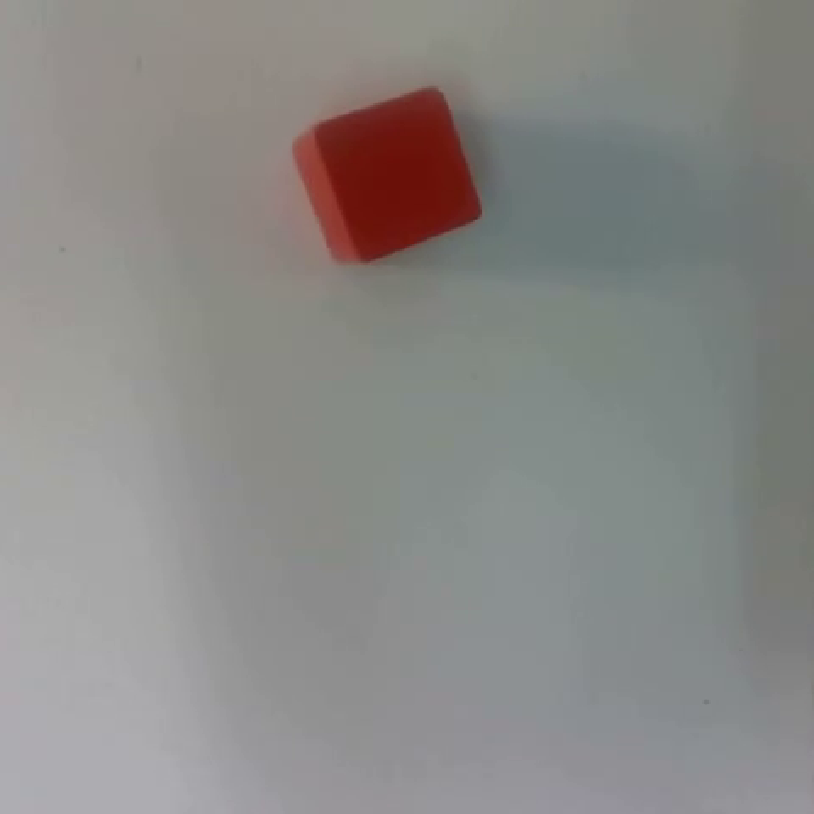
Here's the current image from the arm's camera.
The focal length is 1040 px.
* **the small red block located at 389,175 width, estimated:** 3.6 cm
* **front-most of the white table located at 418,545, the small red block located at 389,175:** the small red block
